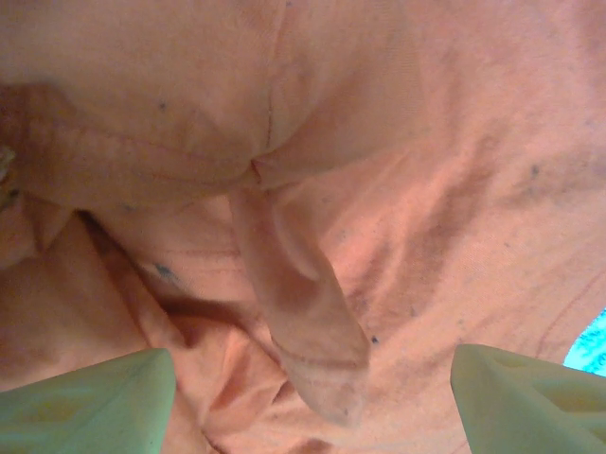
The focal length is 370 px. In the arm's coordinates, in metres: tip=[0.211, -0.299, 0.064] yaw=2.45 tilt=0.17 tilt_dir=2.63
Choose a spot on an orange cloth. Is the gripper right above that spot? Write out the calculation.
Orange cloth: at (256, 165)
Going straight down, the gripper lands at: (304, 326)
Offset right in the image ≈ -0.010 m
Offset up in the image ≈ 0.042 m
Image right, in the arm's axes = (cos(yaw), sin(yaw)) = (cos(2.45), sin(2.45)) = (-0.770, 0.638)
Image up, in the arm's axes = (-sin(yaw), cos(yaw)) = (-0.638, -0.770)
Move = offset right × image right + offset up × image up = -0.010 × (-0.770, 0.638) + 0.042 × (-0.638, -0.770) = (-0.019, -0.039) m
Target = tip + move = (0.211, -0.299) + (-0.019, -0.039) = (0.192, -0.338) m
Distance to move = √((-0.019)² + (-0.039)²) = 0.043 m
Lined up (within 0.02 m)? 0.043 ≥ 0.02, so no
